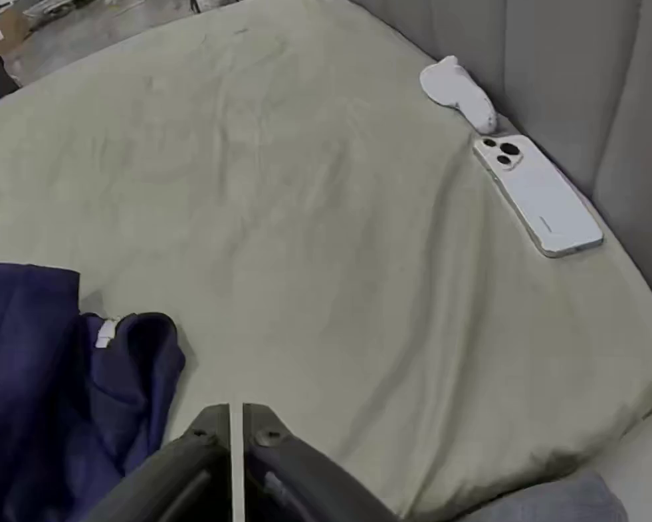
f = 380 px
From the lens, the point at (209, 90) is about 54 centimeters away.
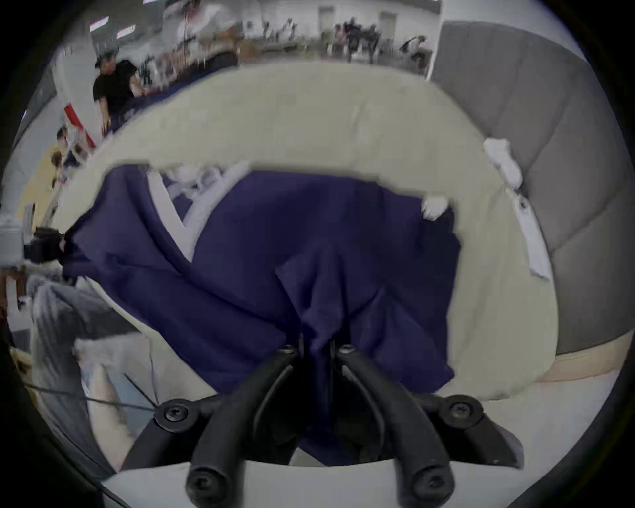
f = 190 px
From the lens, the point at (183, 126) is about 27 centimeters away.
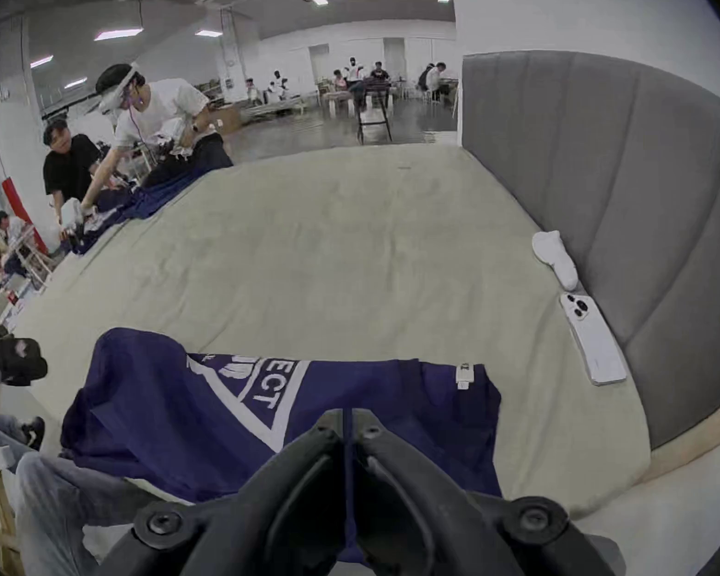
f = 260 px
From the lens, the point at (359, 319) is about 35 centimeters away.
